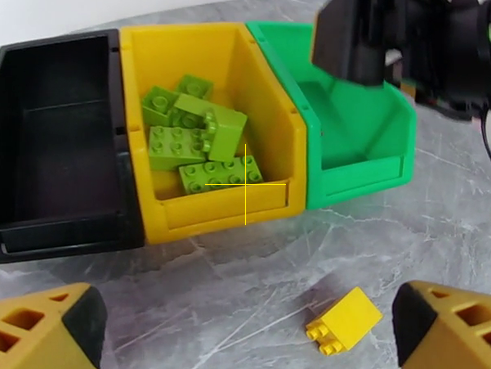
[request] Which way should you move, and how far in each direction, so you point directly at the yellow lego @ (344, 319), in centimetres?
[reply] right: 6.1, down: 11.7
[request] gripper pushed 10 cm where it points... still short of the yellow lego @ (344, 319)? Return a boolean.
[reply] false
